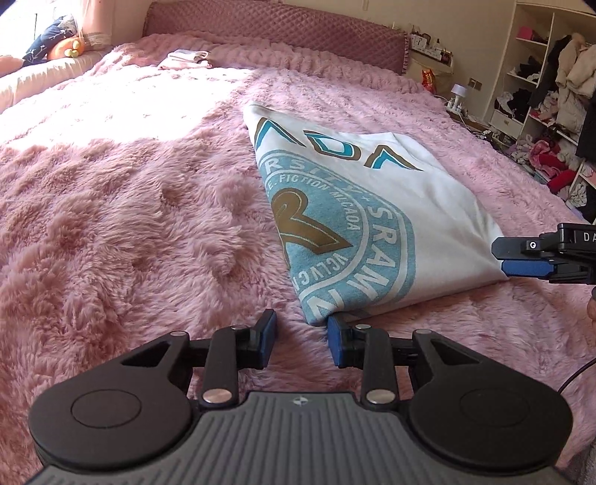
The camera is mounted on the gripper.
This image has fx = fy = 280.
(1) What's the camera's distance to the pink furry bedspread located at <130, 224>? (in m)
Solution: 0.187 m
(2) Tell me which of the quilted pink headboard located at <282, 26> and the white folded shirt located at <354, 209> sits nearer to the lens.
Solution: The white folded shirt
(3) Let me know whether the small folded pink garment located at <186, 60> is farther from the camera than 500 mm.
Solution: Yes
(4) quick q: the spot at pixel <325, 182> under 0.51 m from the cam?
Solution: Yes
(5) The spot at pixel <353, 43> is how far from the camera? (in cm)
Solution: 161.3 cm
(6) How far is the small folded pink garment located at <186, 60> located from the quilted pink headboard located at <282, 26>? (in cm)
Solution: 95.2 cm
